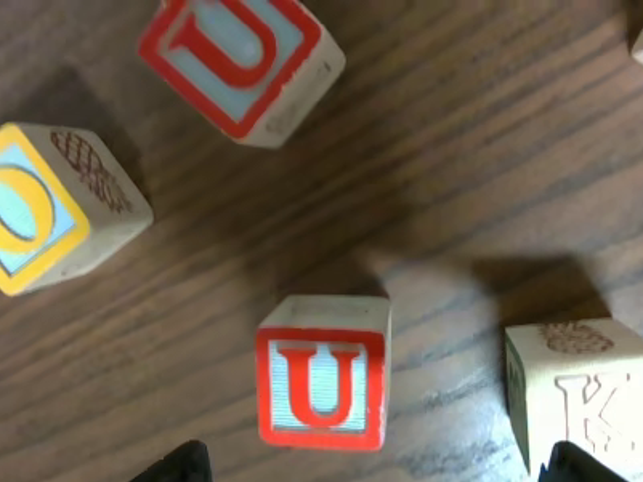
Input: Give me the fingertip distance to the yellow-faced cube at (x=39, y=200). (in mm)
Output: 93 millimeters.
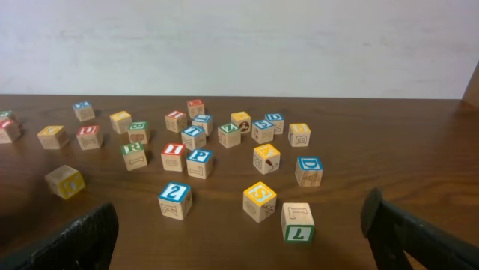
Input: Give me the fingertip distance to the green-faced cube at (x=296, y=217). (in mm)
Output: 184 millimeters.
